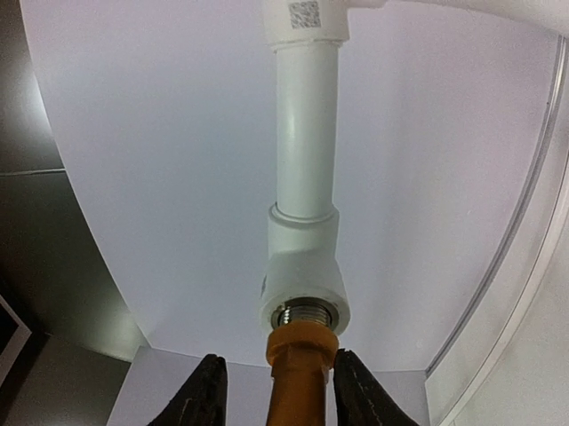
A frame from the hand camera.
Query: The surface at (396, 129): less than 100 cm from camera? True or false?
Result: true
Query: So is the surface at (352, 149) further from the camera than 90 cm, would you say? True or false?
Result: false
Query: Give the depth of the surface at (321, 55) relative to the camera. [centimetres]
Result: It's 11.1 cm away.
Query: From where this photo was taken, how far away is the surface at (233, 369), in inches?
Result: The camera is 35.4 in from the surface at (233, 369).
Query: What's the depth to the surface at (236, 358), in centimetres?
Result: 90.6 cm from the camera.
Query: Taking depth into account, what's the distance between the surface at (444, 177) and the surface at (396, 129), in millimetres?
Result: It comes to 125 mm.
